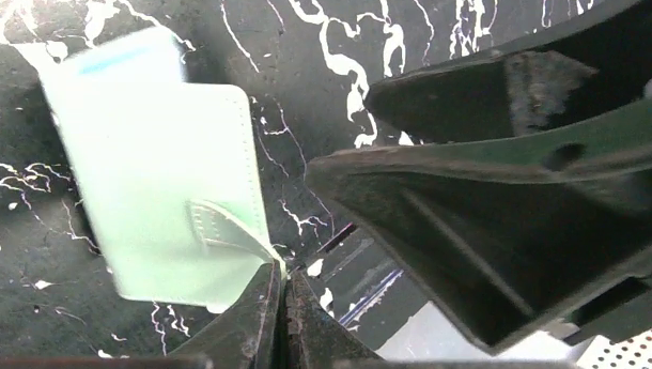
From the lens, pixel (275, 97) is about 27.2 cm away.
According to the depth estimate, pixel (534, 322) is 12.3 cm from the camera.
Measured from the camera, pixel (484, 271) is 13.2 cm away.
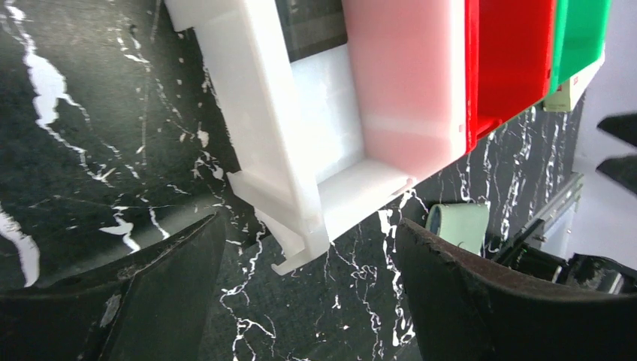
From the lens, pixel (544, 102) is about 45.2 cm away.
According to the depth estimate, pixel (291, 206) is 13.7 cm from the camera.
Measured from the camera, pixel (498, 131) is 39.2 cm away.
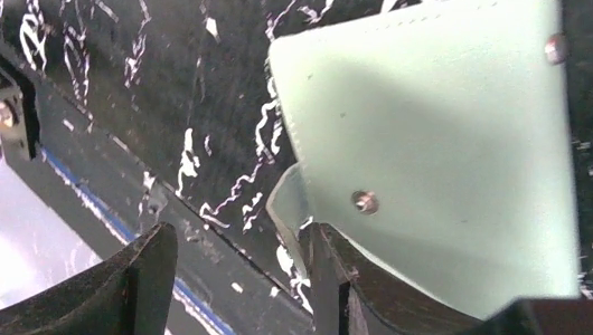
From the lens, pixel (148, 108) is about 23.0 cm away.
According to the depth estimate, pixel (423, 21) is 11.7 cm from the camera.
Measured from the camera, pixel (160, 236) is 12.4 cm away.
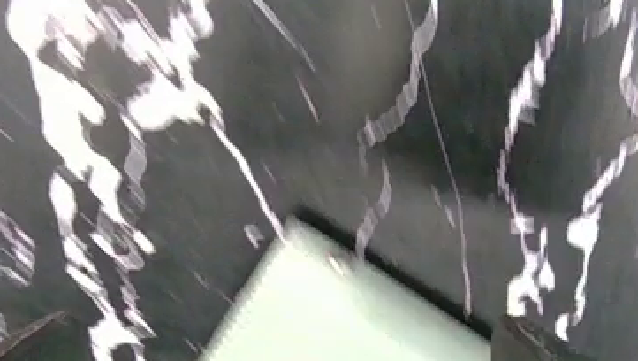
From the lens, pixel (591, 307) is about 19.7 cm away.
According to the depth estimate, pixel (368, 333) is 20.0 cm from the camera.
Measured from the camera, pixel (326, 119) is 19.5 cm away.
